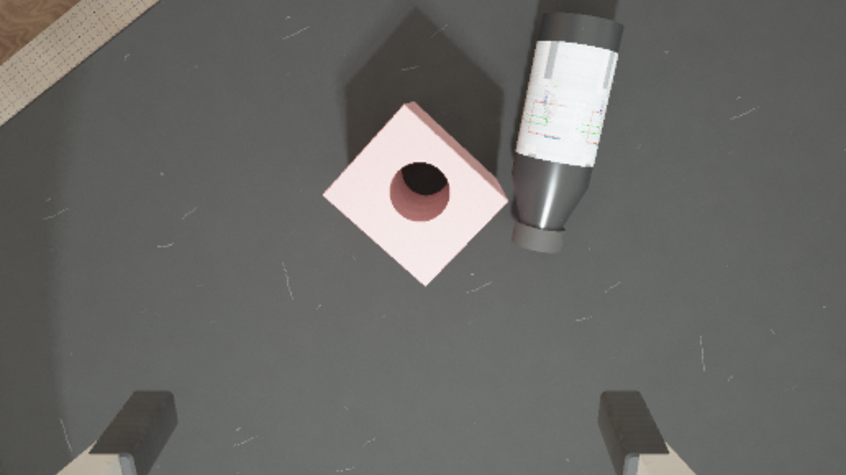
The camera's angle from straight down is 14 deg.
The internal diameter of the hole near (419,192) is 3.0 cm.
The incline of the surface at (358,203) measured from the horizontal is 0 deg.
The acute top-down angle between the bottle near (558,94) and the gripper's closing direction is 80 deg.
